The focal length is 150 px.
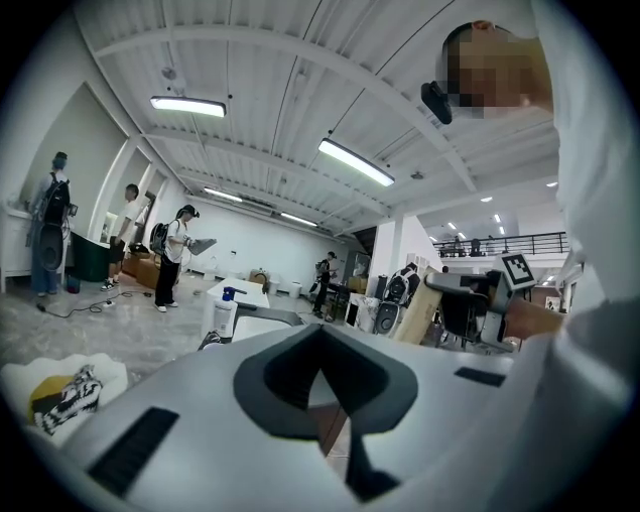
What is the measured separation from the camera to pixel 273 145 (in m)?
2.161

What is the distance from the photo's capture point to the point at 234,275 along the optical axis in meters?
4.348

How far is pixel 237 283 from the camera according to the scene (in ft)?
7.894

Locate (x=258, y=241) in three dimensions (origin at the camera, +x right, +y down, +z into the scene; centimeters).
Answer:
(-193.7, -45.9, 459.7)

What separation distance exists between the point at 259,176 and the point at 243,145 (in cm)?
105.6

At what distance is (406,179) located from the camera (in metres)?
2.287

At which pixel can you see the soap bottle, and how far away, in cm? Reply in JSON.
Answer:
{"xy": [224, 315], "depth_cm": 49.4}

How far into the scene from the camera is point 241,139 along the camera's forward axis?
2068 millimetres

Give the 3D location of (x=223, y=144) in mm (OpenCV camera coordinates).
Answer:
(-1732, -1989, 2083)

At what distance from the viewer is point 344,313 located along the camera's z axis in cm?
375.0

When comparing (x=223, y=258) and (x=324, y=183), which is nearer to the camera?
(x=324, y=183)

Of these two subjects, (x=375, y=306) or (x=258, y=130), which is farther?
(x=375, y=306)

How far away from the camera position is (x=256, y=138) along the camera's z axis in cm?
203.4

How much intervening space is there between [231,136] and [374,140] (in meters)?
2.332

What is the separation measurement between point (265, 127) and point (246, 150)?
688 millimetres

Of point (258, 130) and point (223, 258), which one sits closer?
point (258, 130)

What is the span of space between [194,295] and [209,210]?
2.810m

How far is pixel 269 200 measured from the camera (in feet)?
13.369
